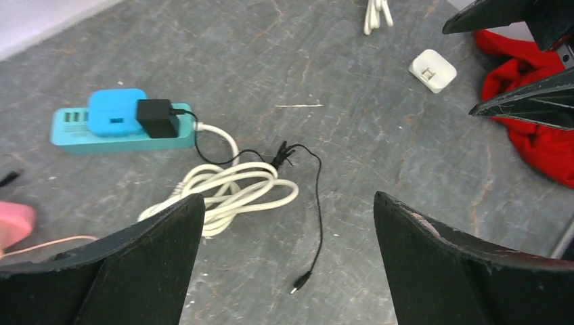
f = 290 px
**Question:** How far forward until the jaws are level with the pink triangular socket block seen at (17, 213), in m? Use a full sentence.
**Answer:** To be level with the pink triangular socket block seen at (17, 213), the gripper must still advance 0.075 metres.

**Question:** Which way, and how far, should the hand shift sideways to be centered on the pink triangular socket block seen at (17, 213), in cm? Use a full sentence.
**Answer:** The lateral shift required before the jaws line up with the pink triangular socket block seen at (17, 213) is 28.8 centimetres to the left.

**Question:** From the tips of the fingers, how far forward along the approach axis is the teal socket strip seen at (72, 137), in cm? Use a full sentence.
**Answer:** Moving straight along its axis, the tool tip reaches the level of the teal socket strip seen at (72, 137) after 16.2 centimetres.

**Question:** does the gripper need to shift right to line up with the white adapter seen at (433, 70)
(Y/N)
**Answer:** Y

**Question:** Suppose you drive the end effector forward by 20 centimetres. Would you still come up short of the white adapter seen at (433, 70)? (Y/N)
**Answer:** Y

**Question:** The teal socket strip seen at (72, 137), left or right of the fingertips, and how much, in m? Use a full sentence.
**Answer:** The sideways correction needed to align the end effector with the teal socket strip seen at (72, 137) is 0.254 metres to the left.

